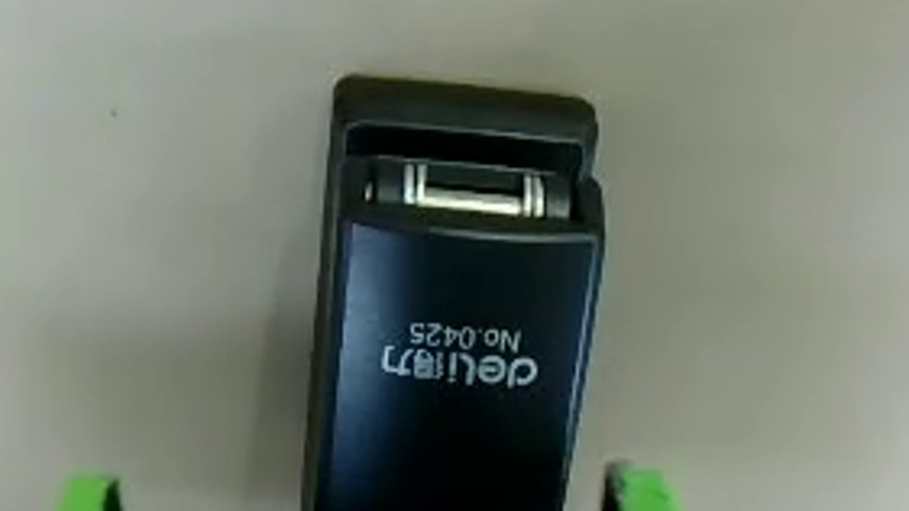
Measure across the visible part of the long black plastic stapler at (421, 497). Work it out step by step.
True span ≈ 2.8 cm
Edges: (304, 489), (559, 508)
Apparent span = √((559 − 304)² + (508 − 489)²) = 256 px
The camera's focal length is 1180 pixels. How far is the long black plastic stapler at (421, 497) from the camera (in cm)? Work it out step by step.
Distance from the camera = focal length × true span / apparent span = 1180 × 2.8 / 256 = 12.9 cm
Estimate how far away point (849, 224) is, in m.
0.154
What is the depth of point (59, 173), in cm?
15.5
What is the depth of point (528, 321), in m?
0.118
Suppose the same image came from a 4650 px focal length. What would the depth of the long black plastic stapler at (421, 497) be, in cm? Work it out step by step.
Distance from the camera = focal length × true span / apparent span = 4650 × 2.8 / 256 = 50.9 cm
